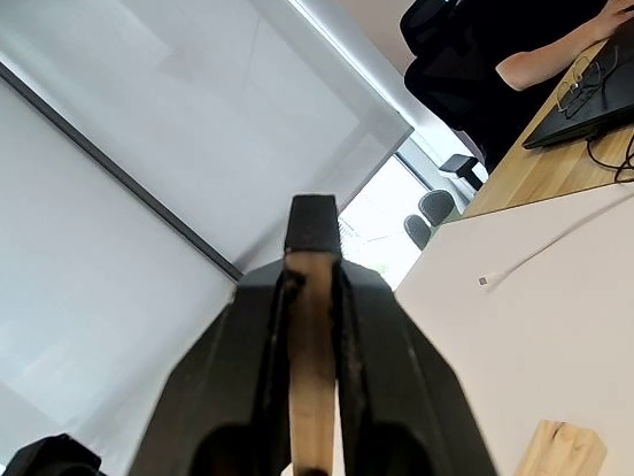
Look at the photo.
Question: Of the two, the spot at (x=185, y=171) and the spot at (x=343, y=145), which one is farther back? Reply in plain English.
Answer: I think the spot at (x=343, y=145).

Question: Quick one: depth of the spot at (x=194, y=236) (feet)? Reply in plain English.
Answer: Maybe 4.9 feet.

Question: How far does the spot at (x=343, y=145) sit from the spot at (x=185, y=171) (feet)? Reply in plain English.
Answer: About 2.5 feet.

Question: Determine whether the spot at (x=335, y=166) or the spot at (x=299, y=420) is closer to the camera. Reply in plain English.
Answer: The spot at (x=299, y=420), I think.

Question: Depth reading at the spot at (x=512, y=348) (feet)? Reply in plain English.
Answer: That's 1.1 feet.

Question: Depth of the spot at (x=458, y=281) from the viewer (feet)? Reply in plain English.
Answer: Roughly 1.6 feet.

